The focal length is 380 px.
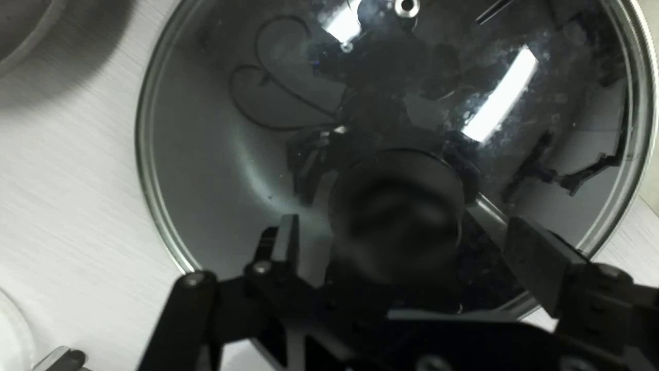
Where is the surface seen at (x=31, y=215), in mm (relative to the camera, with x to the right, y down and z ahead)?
(-271, 26, 342)

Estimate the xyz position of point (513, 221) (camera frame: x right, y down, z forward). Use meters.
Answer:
(0.075, 0.014, 0.156)

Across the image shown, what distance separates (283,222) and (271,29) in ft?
0.568

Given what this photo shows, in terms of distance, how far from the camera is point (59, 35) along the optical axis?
0.270 m

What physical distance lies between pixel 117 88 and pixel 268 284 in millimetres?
252

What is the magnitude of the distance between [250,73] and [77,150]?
0.162m

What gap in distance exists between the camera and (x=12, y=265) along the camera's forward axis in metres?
0.369

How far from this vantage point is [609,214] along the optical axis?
23.4 cm

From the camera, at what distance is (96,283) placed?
1.244ft

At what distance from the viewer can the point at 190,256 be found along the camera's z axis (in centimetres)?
22.4

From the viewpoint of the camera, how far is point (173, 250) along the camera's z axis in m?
0.216

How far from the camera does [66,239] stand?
355 mm

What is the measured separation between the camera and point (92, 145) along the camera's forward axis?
1.016 ft

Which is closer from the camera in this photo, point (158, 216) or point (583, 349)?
point (583, 349)

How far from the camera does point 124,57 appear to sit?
27.7 centimetres

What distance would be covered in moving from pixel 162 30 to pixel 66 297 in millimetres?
348

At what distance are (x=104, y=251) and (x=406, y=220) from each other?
32.8 cm

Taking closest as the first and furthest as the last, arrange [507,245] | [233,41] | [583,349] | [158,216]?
[583,349]
[507,245]
[158,216]
[233,41]

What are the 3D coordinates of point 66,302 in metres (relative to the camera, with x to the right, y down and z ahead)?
(-0.274, 0.119, 0.391)

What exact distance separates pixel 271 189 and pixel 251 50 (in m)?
0.110

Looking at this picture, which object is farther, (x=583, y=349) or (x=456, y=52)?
(x=456, y=52)

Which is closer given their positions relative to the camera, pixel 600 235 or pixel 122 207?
pixel 600 235

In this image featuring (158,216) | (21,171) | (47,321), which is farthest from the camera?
(47,321)
